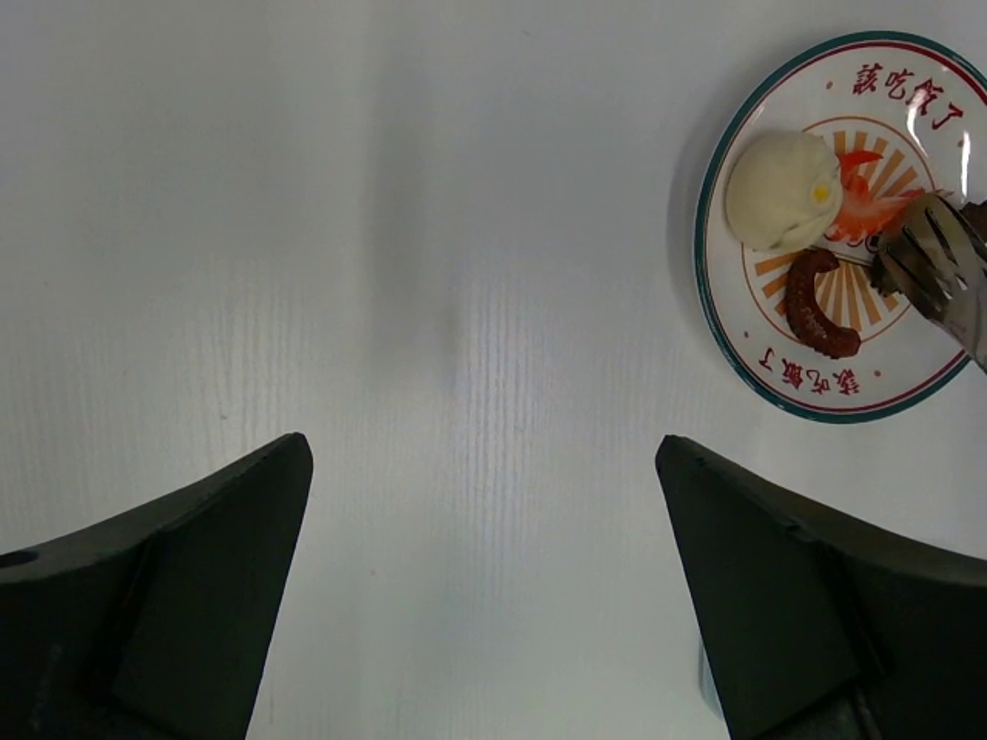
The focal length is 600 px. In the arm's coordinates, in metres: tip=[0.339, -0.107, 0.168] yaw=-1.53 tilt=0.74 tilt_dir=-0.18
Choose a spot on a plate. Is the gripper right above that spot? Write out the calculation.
Plate: at (889, 96)
Where the gripper would land: (429, 368)
Gap right in the image ~ 0.238 m
Gap up in the image ~ 0.142 m
Image right, in the arm's axes = (cos(yaw), sin(yaw)) = (cos(-1.53), sin(-1.53)) = (0.041, -0.999)
Image up, in the arm's axes = (-sin(yaw), cos(yaw)) = (0.999, 0.041)
Move = gap right * image right + gap up * image up = 0.238 * (0.041, -0.999) + 0.142 * (0.999, 0.041) = (0.152, -0.232) m
New position = tip + move = (0.339, -0.107) + (0.152, -0.232) = (0.491, -0.339) m
Distance to move = sqrt(0.152**2 + (-0.232)**2) = 0.277 m
Lined up (within 0.02 m)? 0.277 >= 0.02, so no
